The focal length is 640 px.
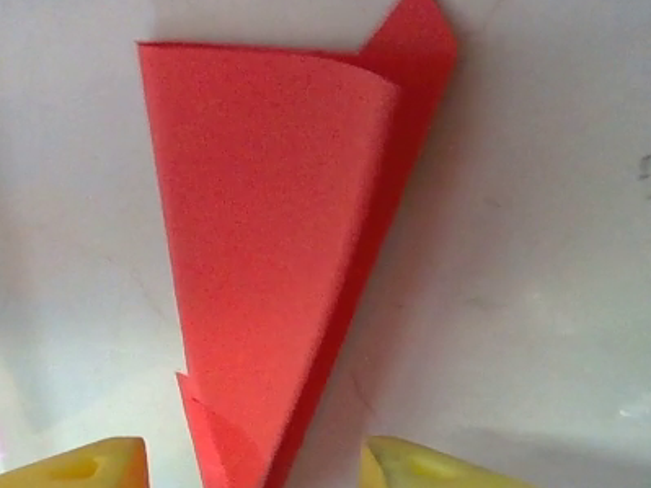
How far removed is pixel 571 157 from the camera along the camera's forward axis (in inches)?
3.79

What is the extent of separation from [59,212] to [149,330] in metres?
0.054

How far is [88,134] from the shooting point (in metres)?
0.180

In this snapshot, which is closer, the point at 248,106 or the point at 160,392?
the point at 248,106

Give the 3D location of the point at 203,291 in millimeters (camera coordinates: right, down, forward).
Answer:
(-32, 12, 164)

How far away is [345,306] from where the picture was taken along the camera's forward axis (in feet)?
0.439

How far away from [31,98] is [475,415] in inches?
6.38

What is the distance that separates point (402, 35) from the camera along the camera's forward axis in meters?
0.105

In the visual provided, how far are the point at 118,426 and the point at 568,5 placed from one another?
0.705 feet

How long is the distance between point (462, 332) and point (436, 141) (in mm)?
35

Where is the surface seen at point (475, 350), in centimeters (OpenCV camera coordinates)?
(2.6, 1.9, 11.9)

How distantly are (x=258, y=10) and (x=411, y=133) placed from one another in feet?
0.133

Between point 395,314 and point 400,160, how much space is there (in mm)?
32

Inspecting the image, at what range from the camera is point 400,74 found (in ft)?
0.351

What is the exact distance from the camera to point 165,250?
0.174 metres

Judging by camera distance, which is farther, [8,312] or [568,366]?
[8,312]

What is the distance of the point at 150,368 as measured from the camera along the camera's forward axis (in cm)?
20.6

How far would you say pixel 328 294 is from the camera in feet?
0.438

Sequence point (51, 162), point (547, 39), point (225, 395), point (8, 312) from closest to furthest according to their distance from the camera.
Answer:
point (547, 39) → point (225, 395) → point (51, 162) → point (8, 312)

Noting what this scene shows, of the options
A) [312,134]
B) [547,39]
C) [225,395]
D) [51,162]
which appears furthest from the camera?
[51,162]

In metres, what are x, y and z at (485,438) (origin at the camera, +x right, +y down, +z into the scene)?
(0.030, 0.036, 0.125)

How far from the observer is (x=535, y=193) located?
101 mm

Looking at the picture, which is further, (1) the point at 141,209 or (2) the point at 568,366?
(1) the point at 141,209
